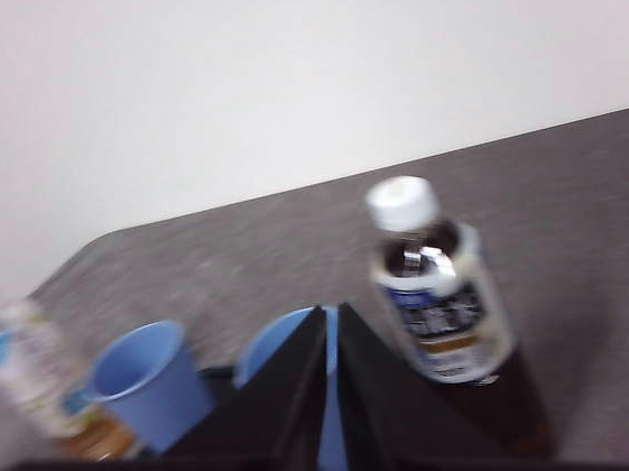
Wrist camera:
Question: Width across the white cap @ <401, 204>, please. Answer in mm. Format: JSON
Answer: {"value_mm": 35}

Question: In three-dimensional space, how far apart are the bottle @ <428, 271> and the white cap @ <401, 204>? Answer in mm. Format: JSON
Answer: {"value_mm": 37}

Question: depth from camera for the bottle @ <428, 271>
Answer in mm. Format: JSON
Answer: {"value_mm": 256}

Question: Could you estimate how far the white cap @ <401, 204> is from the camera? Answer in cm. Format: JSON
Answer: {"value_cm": 25.5}

